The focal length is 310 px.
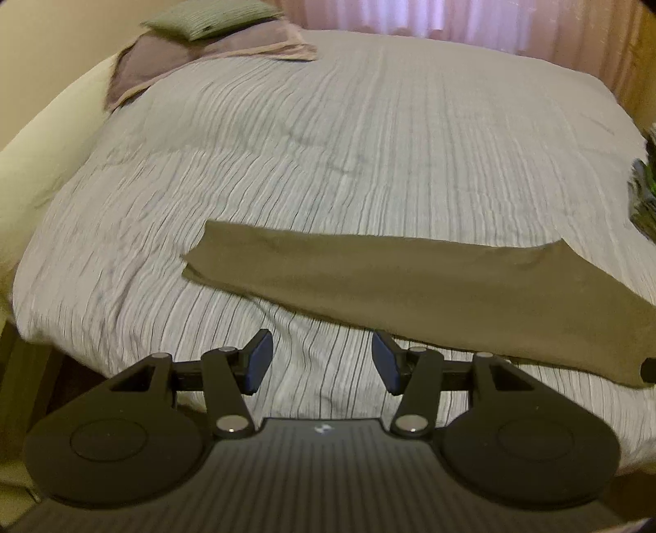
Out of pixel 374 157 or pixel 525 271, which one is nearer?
pixel 525 271

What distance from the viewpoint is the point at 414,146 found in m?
0.584

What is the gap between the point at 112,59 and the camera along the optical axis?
29.72 inches

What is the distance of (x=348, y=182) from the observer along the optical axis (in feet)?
1.766

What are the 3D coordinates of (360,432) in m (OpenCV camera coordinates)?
(0.007, 0.035, 0.061)

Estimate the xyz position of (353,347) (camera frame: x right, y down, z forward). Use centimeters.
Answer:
(3.3, 9.0, 37.3)

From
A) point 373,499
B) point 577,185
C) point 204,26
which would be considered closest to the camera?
point 373,499

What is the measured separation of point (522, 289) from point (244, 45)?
1.028 meters

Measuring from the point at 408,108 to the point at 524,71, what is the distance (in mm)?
669

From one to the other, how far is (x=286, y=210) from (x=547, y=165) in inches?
23.85

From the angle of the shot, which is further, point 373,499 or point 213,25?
point 213,25

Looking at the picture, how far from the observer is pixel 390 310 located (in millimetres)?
398

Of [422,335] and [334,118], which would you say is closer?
[422,335]

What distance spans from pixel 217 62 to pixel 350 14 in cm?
106.5

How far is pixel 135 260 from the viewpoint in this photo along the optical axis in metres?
0.480

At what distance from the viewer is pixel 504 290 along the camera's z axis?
39.8 cm

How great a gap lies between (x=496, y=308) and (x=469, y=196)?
23.0 centimetres

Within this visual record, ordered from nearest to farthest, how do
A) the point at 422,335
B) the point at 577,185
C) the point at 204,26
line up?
the point at 422,335 < the point at 577,185 < the point at 204,26

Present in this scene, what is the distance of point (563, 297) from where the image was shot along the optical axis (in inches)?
14.96

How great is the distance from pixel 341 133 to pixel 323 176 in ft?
0.490

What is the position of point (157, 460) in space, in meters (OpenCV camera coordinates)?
(-0.034, 0.037, 0.046)

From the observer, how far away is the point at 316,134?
2.020 ft

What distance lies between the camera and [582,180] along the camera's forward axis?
1.720 ft
